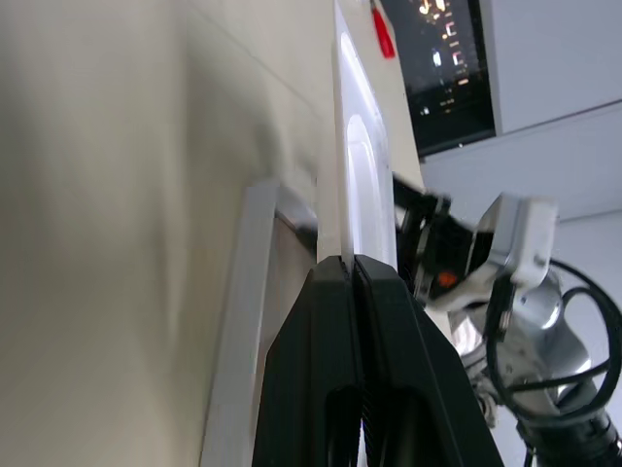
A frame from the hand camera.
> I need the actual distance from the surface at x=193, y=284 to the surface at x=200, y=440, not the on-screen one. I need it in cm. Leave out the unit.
6.5
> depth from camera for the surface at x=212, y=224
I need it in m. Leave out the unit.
0.192
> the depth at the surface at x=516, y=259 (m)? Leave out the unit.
0.187
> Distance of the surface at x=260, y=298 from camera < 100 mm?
no
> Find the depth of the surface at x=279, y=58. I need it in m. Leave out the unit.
0.305
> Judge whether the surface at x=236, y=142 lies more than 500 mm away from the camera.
no
